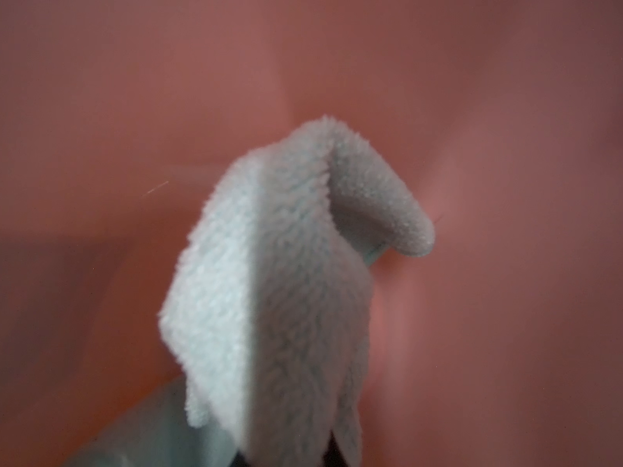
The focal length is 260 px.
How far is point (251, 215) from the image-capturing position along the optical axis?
0.202ft

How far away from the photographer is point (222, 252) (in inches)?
2.41

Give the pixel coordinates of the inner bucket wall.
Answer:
(89, 121)

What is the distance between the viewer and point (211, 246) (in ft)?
0.203

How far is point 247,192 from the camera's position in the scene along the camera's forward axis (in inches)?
2.49

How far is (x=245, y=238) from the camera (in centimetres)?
6.1

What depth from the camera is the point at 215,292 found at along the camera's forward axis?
61 millimetres

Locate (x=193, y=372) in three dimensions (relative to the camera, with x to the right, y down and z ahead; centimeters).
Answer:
(-3.0, 3.3, 6.4)

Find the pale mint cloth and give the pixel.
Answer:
(282, 283)

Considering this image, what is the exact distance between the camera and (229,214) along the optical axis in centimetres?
6.2

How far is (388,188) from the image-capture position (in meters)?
0.087
